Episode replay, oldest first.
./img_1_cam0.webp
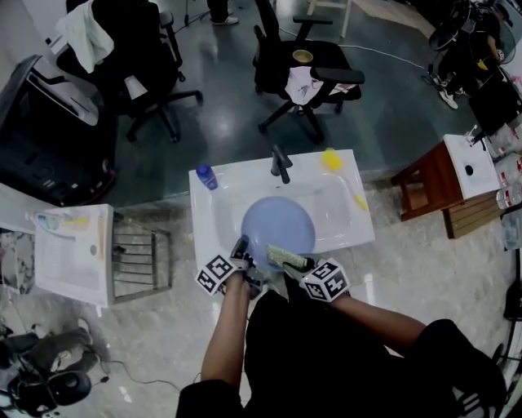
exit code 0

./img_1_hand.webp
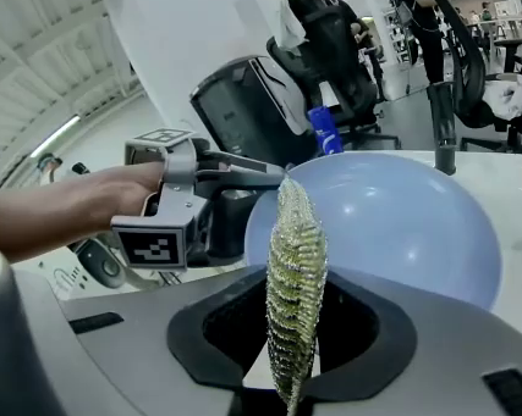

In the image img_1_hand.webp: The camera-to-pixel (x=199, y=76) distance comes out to 5 ft.
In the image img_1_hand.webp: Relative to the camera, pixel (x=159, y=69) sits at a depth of 4 ft.
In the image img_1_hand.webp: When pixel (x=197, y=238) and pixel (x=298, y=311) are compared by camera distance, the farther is pixel (x=197, y=238).
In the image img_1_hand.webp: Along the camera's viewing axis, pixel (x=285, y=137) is 5 ft out.
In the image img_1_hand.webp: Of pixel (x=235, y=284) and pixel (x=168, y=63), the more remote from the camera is pixel (x=168, y=63).
